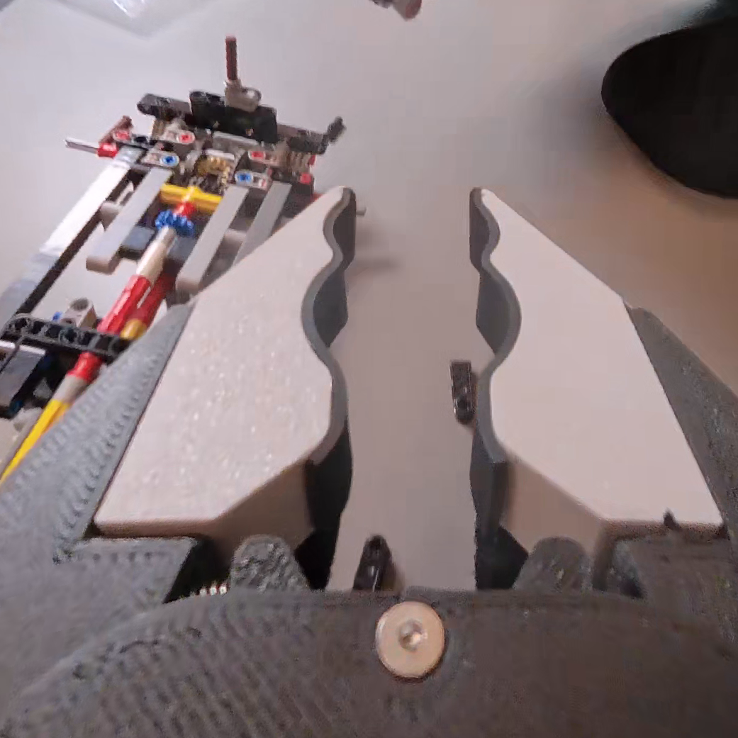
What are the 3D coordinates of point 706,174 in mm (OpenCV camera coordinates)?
(165, -95, 251)

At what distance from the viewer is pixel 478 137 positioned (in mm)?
291

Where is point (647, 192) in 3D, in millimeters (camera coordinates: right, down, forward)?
(140, -89, 262)

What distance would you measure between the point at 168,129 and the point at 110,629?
23.4 centimetres

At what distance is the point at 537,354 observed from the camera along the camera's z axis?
0.085 m

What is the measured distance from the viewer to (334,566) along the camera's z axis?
203 millimetres

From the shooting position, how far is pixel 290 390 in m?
0.083

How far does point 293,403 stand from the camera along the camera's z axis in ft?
0.266

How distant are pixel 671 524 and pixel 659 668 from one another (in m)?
0.018

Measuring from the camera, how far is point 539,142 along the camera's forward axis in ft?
0.934

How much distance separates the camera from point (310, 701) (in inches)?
2.12

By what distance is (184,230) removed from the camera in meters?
0.219

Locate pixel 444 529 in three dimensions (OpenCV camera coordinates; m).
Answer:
(0.027, 0.049, 0.204)

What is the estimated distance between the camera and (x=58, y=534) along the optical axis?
2.76 inches
